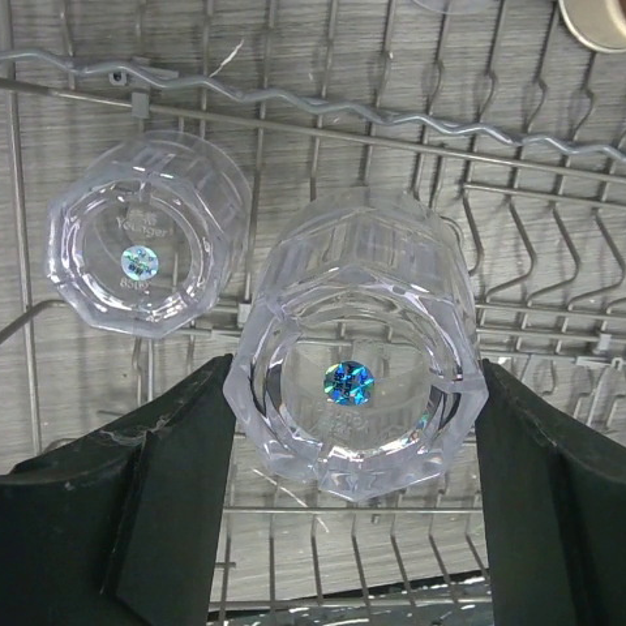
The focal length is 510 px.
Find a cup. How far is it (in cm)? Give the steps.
Position in the image: (146, 238)
Edges: (90, 167), (215, 300)
Apparent size = sqrt((215 - 90)^2 + (300 - 167)^2) = 183 px
Physical size: about 6.4 cm
Depth = focal length * physical size / apparent size = 510 * 6.4 / 183 = 17.8 cm
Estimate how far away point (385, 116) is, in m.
0.270
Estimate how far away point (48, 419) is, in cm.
30.6
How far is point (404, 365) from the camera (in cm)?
13.6
